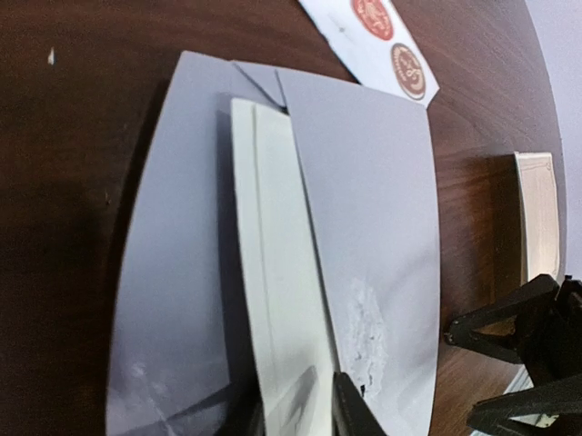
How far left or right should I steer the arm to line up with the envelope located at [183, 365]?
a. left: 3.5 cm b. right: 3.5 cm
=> a
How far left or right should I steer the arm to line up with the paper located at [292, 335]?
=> left: 0.3 cm
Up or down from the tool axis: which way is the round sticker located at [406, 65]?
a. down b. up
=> b
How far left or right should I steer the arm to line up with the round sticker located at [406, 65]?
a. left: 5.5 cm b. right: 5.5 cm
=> b
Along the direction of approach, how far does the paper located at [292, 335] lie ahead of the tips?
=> 1.2 cm
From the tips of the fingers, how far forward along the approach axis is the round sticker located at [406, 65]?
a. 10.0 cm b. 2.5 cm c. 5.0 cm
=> a
